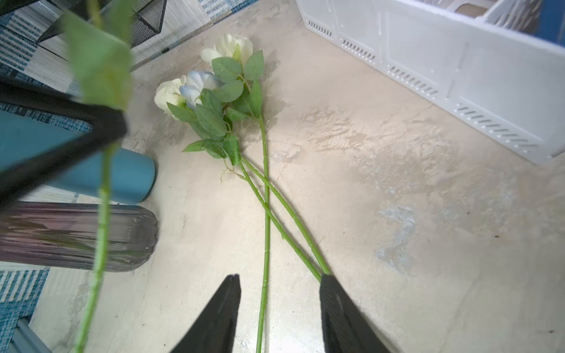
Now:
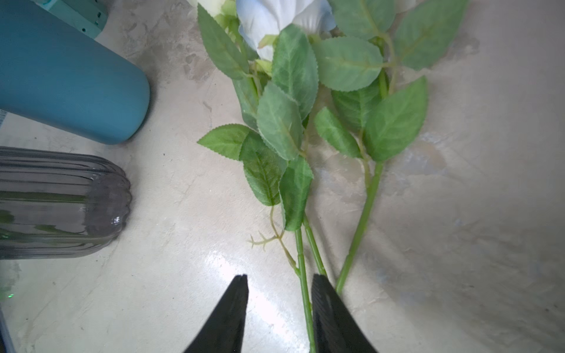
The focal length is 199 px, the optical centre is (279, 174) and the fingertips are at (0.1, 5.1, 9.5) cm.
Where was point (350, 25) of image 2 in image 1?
[226, 79]
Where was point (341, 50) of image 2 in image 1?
[226, 87]
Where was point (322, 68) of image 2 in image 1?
[221, 97]
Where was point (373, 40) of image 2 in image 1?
[237, 78]
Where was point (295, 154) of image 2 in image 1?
[224, 132]
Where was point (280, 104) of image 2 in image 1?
[205, 110]
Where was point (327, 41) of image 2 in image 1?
[221, 88]
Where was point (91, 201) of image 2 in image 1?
[132, 230]
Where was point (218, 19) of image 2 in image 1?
[178, 105]
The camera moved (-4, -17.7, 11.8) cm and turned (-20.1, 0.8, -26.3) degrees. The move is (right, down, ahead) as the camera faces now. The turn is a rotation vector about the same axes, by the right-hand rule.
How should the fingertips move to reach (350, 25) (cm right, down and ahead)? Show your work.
In image 1: (226, 79)
Lens distortion: small, but non-square pixels can throw off triangulation
Depth by eye ≈ 13.6 cm
Right of the camera ≈ 4.9 cm
Down from the camera ≈ -9.5 cm
From the fingertips = (right, down, depth) - fingertips = (4.9, -9.5, 13.6) - (0.1, 5.1, 9.5) = (4.8, -14.6, 4.1) cm
Would closing now pinch that exact spot? no
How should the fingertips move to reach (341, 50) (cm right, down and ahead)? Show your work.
In image 1: (226, 87)
Lens distortion: small, but non-square pixels can throw off triangulation
Depth by eye ≈ 13.5 cm
Right of the camera ≈ 4.2 cm
Down from the camera ≈ -7.9 cm
From the fingertips = (right, down, depth) - fingertips = (4.2, -7.9, 13.5) - (0.1, 5.1, 9.5) = (4.1, -13.0, 4.0) cm
Would closing now pinch that exact spot? no
